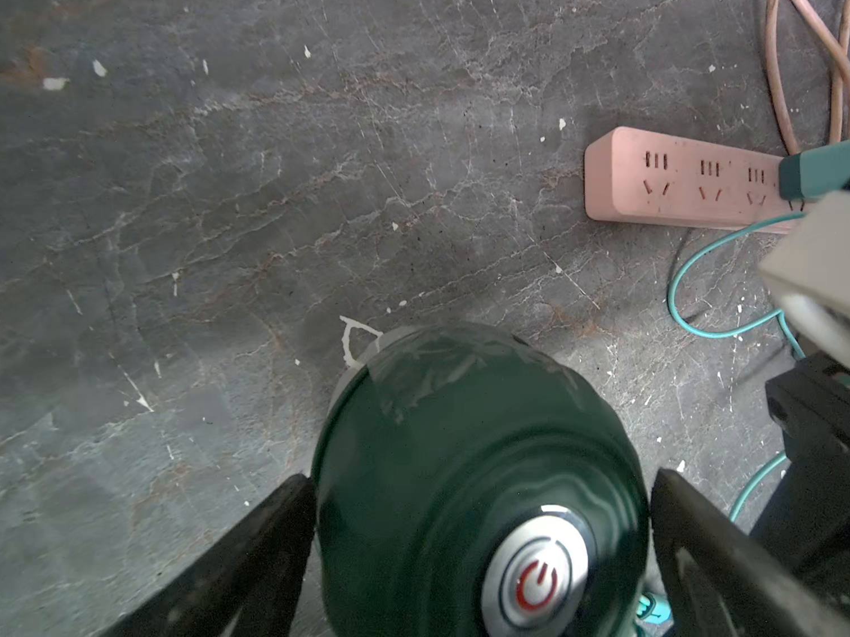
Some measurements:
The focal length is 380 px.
Which of the pink power strip or the round silver hub could the wrist camera touch with a shorter straight move? The round silver hub.
Suppose the wrist-camera picture is spun 180 degrees. Of the round silver hub or the pink power strip, which ends up closer to the image's top? The round silver hub.
If the gripper slid straight sideways into the pink power strip, which side of the pink power strip, as the camera sees it, would take the hit, left or right? Left.
Which of the round silver hub or the pink power strip could the wrist camera touch with a shorter straight move? The round silver hub.
